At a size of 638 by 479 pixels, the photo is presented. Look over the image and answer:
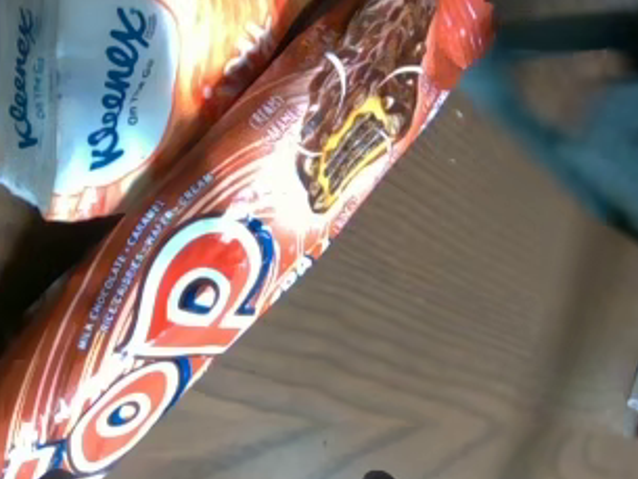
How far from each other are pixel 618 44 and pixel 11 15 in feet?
0.542

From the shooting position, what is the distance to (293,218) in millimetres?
142

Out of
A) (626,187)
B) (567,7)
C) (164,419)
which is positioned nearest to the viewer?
(626,187)

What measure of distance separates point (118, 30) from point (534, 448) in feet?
1.476

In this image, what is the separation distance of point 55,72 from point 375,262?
6.43 inches

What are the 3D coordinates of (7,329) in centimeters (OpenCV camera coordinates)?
(-7.0, 2.0, 14.3)

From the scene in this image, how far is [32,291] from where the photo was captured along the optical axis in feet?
0.478

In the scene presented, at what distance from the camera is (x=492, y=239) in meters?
0.327

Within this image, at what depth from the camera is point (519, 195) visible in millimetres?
336

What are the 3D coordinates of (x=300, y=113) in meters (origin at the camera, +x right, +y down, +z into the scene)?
(-0.004, -0.025, 0.136)

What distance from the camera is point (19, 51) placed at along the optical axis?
4.54 inches

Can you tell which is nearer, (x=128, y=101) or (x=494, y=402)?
(x=128, y=101)

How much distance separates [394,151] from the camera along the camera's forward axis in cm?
15.7

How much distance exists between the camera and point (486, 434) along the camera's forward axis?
1.325 ft

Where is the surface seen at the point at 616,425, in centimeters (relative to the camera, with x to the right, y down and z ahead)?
(26.4, 17.0, 65.6)

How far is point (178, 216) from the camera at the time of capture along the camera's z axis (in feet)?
0.422

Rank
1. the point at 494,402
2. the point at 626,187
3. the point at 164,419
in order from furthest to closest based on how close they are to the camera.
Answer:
1. the point at 494,402
2. the point at 164,419
3. the point at 626,187

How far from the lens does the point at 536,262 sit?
0.379 m

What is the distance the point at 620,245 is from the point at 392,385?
258 millimetres

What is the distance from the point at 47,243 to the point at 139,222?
3.1cm

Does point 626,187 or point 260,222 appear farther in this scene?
point 626,187

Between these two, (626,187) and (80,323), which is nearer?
(80,323)
